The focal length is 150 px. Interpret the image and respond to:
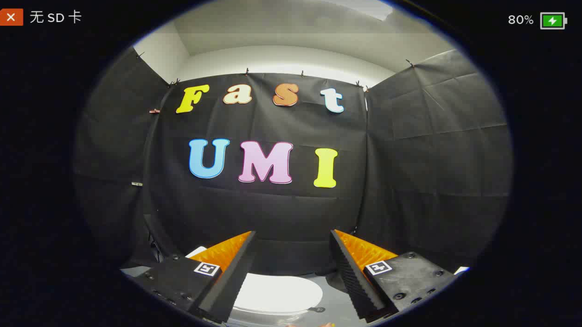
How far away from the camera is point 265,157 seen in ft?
3.317

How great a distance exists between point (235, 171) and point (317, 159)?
1.893 feet

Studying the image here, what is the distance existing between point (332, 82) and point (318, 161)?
85.1 cm

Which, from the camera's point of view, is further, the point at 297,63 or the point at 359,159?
the point at 297,63

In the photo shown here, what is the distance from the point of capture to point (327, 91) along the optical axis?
1.094 m

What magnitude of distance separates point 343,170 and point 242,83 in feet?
3.920

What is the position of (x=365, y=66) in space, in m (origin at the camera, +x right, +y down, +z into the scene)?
(0.945, -1.452, 1.339)

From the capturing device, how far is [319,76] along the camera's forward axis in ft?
3.777

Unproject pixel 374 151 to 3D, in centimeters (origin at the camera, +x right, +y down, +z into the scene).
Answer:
(60.0, -10.1, 96.1)

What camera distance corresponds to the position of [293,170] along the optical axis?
101.4 centimetres

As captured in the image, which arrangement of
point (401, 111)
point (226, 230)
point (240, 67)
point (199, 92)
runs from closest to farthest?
point (401, 111)
point (226, 230)
point (199, 92)
point (240, 67)

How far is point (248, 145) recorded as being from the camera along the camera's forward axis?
1014mm

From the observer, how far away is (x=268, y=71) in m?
1.152

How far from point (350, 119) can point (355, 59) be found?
128.6cm

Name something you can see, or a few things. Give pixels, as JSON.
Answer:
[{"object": "small dark fitting", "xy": [319, 310]}, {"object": "white toilet lid", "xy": [278, 292]}]

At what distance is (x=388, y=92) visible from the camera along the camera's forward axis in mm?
816

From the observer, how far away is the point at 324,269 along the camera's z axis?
3.120 feet

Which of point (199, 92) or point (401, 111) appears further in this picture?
point (199, 92)
